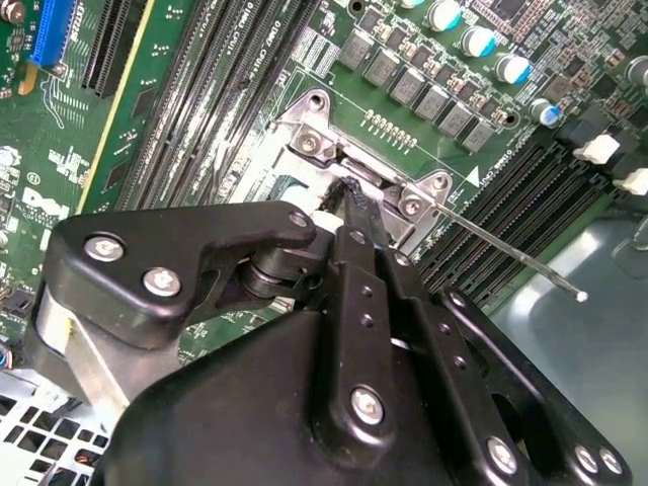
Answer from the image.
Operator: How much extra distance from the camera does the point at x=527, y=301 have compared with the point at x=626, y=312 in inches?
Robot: 1.5
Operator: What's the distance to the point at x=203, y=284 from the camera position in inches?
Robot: 3.9
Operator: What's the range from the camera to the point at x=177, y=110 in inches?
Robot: 5.7
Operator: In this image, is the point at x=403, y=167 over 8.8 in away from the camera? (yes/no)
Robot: No
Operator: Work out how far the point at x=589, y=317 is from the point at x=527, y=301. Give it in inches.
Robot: 1.1
